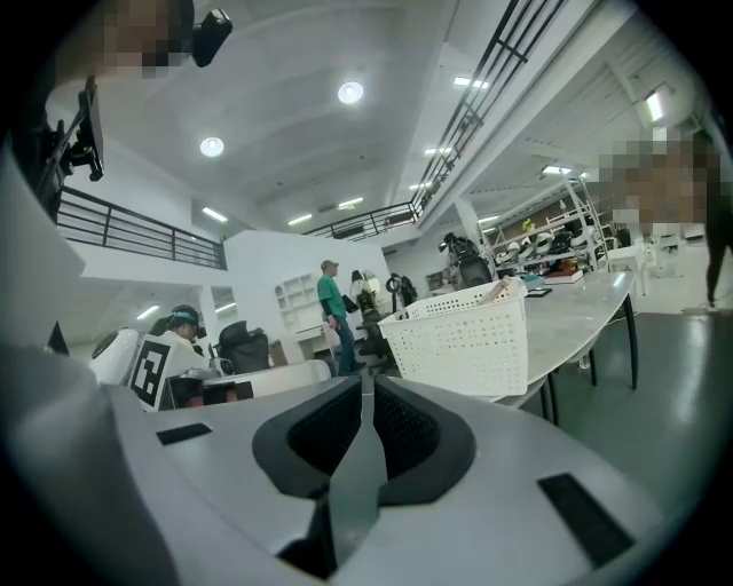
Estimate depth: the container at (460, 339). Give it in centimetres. 31 centimeters
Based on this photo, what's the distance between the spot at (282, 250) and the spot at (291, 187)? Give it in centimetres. 266 centimeters
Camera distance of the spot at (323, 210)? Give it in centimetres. 569 centimeters
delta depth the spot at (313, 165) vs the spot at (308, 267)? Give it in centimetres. 64 centimeters
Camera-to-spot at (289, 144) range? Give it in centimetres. 324 centimeters
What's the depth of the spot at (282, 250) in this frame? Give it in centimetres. 355 centimeters
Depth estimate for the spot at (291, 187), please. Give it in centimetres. 467 centimeters
